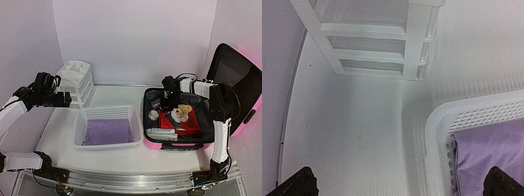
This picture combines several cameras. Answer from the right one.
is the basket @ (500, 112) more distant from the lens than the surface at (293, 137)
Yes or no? no
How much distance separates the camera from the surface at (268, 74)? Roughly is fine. 30 centimeters
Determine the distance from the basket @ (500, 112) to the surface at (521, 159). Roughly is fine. 11 centimeters
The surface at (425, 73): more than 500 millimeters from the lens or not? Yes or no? no
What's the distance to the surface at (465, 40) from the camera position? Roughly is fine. 39 centimeters
